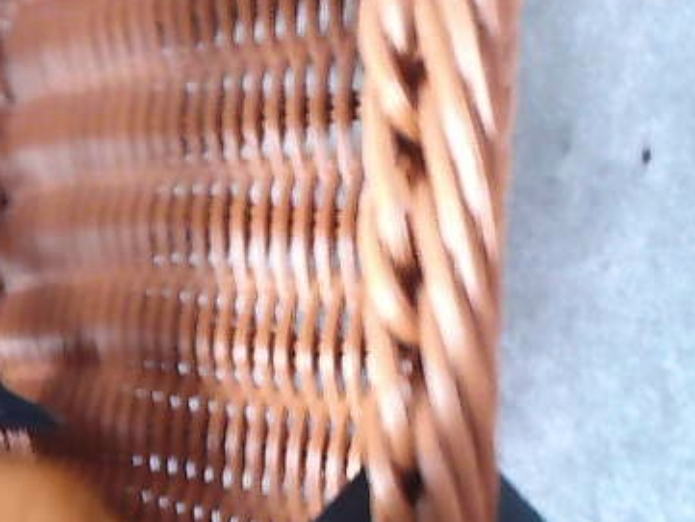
Q1. Which has the larger depth value, the point at column 301, row 182 or the point at column 663, row 318?
A1. The point at column 663, row 318

Q2. depth from camera for the point at column 651, row 172
Report lengths in cm.
A2. 22.4 cm

Q3. Estimate depth: the point at column 605, row 455. Report lengths in cm.
A3. 22.3 cm

Q4. is the point at column 18, row 286 closer than 50 cm to the camera
True or false?
A4. True

Q5. Is it the case that the point at column 70, row 455 lies farther from the camera than the point at column 330, row 35? True or false?
A5. True

